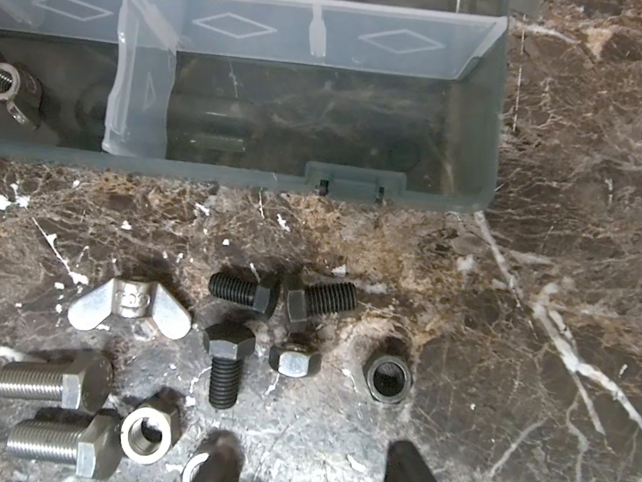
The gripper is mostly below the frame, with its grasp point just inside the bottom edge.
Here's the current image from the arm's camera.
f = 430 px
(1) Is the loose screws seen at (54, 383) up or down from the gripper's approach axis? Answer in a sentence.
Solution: Move down.
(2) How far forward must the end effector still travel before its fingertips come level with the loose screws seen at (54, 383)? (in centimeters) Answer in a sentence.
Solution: It's 8.3 cm.
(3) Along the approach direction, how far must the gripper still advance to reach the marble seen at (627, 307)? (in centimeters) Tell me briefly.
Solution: Approximately 10.7 cm.
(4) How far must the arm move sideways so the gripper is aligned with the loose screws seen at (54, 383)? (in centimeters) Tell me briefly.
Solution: Just about 12.0 cm to the left.
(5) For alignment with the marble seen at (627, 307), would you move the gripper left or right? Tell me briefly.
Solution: Should be right.
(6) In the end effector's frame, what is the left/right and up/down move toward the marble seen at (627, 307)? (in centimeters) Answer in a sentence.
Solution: You'd move 15.1 cm to the right and 3.9 cm down.
